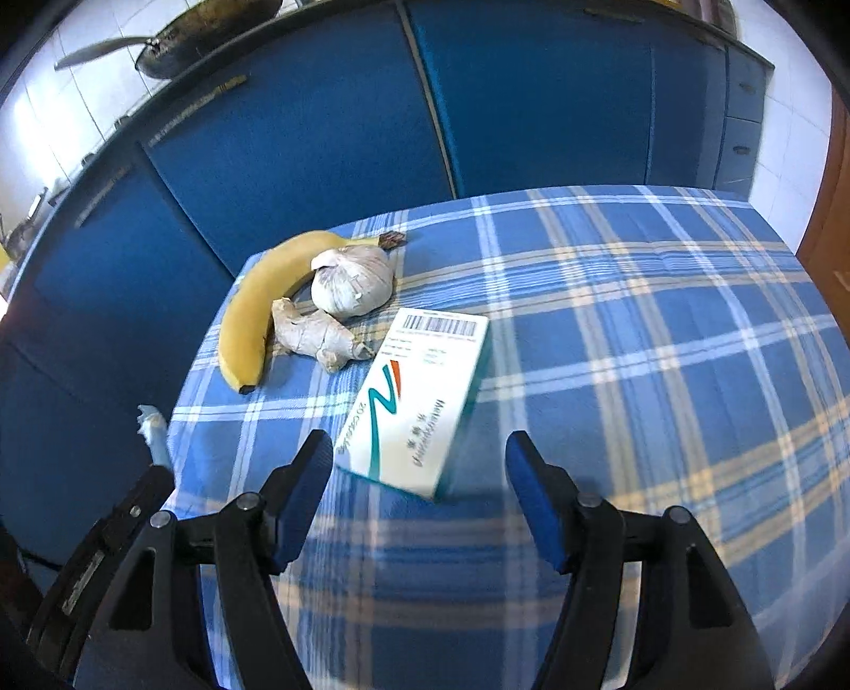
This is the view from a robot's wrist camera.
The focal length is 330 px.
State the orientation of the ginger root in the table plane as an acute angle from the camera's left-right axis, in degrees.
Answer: ~36°
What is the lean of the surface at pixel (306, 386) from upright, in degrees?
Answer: ~90°
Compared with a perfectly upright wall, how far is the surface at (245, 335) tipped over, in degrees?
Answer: ~50°
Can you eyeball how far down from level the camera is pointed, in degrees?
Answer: ~51°
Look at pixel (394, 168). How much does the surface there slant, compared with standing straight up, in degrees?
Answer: ~1°
